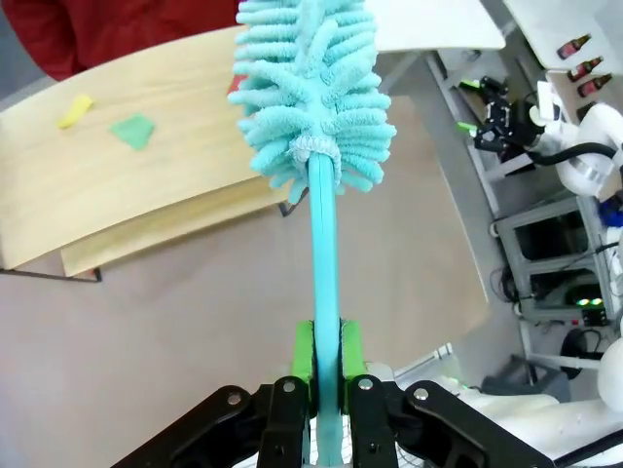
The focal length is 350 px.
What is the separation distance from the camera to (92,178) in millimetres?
311

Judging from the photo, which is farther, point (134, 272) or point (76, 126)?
point (134, 272)

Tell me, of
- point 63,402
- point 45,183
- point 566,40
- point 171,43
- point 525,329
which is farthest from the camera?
point 525,329

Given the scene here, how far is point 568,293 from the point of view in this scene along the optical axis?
181.3 centimetres

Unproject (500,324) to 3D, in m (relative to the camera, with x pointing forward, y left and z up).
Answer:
(1.870, -1.096, -0.499)

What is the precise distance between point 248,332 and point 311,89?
1.974 ft

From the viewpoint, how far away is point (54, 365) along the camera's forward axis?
54.4 centimetres

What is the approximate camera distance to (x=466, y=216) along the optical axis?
6.299 ft

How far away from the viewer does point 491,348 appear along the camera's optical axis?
5.988 ft

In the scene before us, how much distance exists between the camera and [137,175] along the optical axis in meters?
0.324

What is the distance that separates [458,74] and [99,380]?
227.5 centimetres

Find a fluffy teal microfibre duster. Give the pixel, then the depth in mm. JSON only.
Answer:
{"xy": [313, 79], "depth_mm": 122}

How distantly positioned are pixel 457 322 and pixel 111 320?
756mm

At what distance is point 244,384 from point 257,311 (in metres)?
0.149

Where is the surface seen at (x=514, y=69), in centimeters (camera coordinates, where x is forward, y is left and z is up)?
(238.0, -164.6, 141.7)

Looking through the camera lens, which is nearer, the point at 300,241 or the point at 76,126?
the point at 76,126

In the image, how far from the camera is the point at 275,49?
12.3cm

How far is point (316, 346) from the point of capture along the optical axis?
12.4cm
